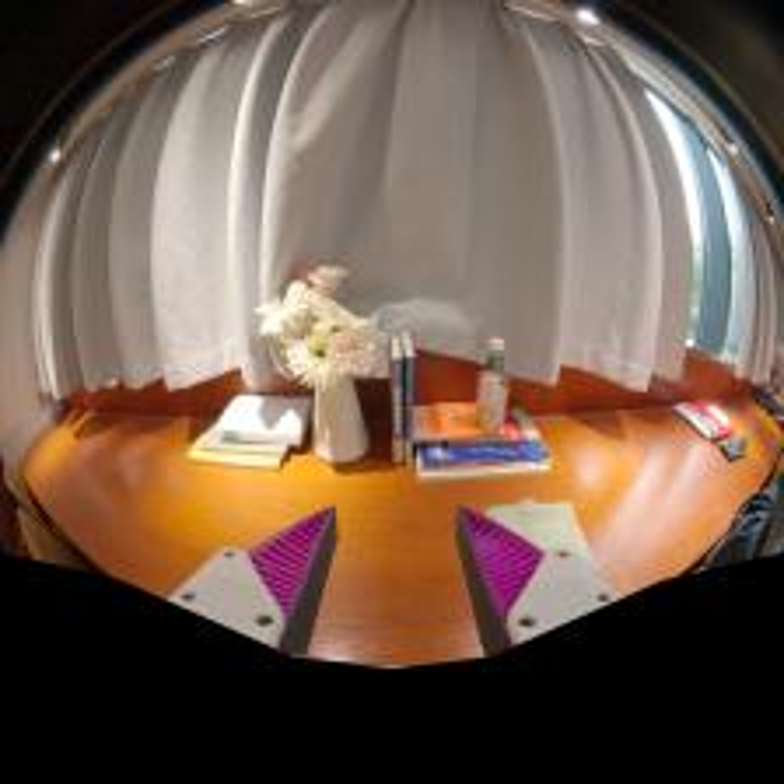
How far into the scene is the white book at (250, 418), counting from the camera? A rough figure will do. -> 691 millimetres
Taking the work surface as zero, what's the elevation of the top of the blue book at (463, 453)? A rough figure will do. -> 29 millimetres
